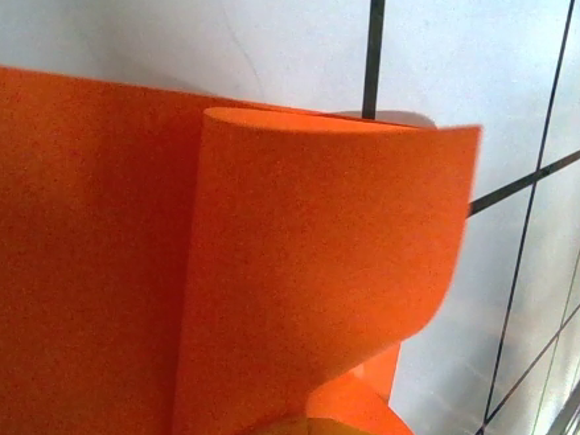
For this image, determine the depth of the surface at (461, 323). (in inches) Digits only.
5.8
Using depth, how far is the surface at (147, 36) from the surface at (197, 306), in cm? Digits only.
3.2
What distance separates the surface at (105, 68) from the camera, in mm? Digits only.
51
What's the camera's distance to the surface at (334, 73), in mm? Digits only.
78
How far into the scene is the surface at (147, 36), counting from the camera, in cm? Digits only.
5.4
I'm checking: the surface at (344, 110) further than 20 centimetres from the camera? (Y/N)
N.
